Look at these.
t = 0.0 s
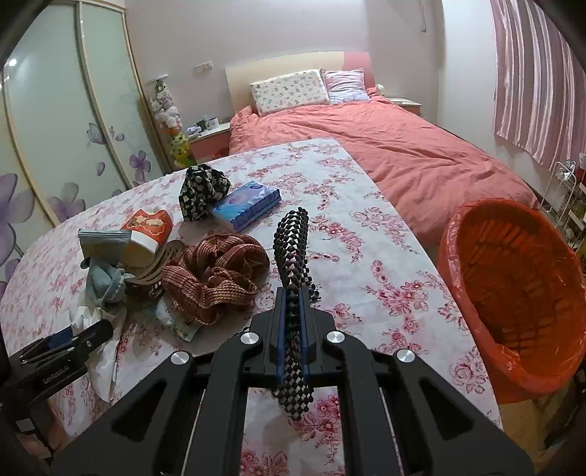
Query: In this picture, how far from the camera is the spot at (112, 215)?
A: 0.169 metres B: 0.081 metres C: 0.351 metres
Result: C: 0.351 metres
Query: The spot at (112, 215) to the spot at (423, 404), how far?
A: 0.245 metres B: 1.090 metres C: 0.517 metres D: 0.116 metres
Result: C: 0.517 metres
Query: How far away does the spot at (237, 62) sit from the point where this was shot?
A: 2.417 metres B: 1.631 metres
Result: B: 1.631 metres
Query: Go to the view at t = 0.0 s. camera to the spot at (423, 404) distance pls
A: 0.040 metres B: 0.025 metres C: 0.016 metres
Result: A: 0.040 metres
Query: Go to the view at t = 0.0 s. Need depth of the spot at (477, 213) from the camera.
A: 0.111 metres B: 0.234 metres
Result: B: 0.234 metres
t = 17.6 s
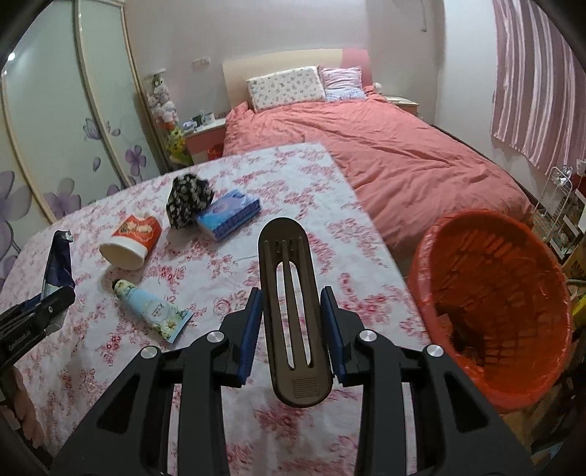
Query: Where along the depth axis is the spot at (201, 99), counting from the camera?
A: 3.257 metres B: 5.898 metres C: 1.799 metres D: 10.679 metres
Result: C: 1.799 metres
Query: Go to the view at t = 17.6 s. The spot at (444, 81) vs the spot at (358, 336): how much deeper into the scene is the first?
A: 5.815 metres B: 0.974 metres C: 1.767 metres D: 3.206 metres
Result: C: 1.767 metres
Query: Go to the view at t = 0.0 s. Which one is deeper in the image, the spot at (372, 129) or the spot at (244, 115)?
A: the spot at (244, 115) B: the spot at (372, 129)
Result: A: the spot at (244, 115)
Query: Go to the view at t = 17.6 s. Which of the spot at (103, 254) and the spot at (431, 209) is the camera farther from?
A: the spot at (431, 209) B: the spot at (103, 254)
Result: A: the spot at (431, 209)
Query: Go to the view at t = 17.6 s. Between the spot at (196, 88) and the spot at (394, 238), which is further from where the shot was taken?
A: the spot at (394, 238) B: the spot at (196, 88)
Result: B: the spot at (196, 88)
